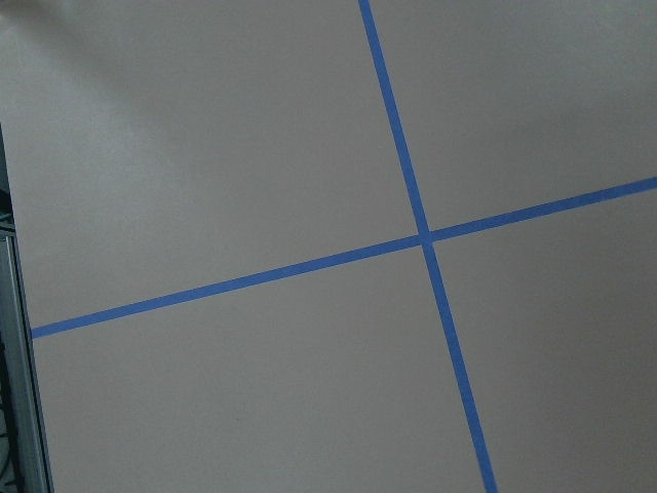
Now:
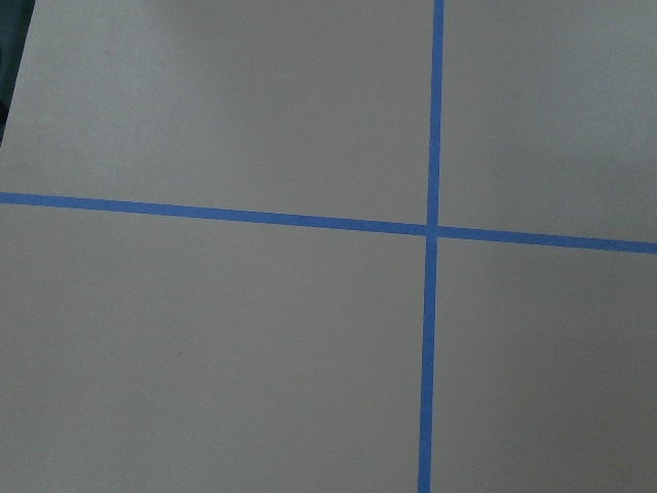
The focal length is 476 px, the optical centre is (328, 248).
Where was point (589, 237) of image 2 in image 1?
[578, 195]
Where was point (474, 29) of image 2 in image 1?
[408, 23]
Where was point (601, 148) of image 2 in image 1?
[566, 101]
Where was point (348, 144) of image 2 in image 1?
[323, 181]
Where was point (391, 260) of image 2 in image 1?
[396, 278]
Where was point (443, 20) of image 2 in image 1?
[375, 25]
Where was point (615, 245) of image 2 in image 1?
[606, 195]
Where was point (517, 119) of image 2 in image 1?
[476, 101]
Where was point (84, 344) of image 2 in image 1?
[155, 435]
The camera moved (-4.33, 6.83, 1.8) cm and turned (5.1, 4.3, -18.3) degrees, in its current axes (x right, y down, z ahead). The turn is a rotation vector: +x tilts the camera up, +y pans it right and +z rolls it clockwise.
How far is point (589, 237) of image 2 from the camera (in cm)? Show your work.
Match in image 1: (578, 195)
Lens distortion: small
Corrected for the turn = (578, 195) rotated by (-5.1, -4.3, 18.3) degrees = (532, 311)
Shift in y = 311 − 237 = 74 px
Pixels from centre = 311 − 248 = 63 px
Depth = (focal length × move down − pixels from centre × move ahead) ÷ shift = (476 × 6.83 − 63 × 1.8) ÷ 74 = (3251.08 − 113.4) ÷ 74 = 3137.68 ÷ 74 = 42.4 cm
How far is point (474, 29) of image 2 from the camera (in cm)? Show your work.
Match in image 1: (408, 23)
Lens distortion: small
Corrected for the turn = (408, 23) rotated by (-5.1, -4.3, 18.3) degrees = (427, 104)
Shift in y = 104 − 29 = 75 px
Pixels from centre = 104 − 248 = -144 px
Depth = (focal length × move down − pixels from centre × move ahead) ÷ shift = (476 × 6.83 − (-144) × 1.8) ÷ 75 = (3251.08 − (-259.2)) ÷ 75 = 3510.28 ÷ 75 = 46.8 cm
